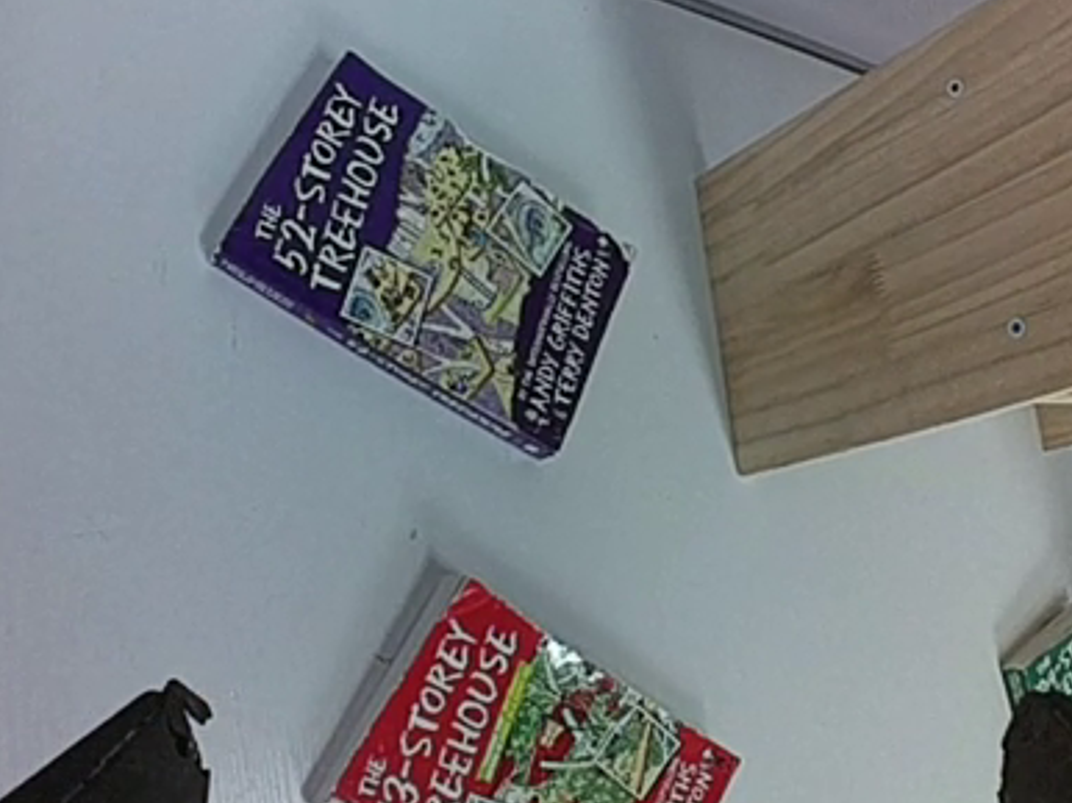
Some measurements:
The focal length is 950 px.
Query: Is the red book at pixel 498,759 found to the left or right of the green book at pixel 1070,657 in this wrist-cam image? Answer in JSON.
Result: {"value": "left"}
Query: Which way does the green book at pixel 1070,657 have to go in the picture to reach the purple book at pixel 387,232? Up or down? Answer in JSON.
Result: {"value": "up"}
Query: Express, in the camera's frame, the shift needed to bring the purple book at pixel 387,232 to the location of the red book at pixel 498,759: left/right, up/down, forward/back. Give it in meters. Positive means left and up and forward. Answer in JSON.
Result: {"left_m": -0.057, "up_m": -0.246, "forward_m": -0.057}
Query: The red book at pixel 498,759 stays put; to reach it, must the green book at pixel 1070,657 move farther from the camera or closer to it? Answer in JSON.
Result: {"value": "closer"}
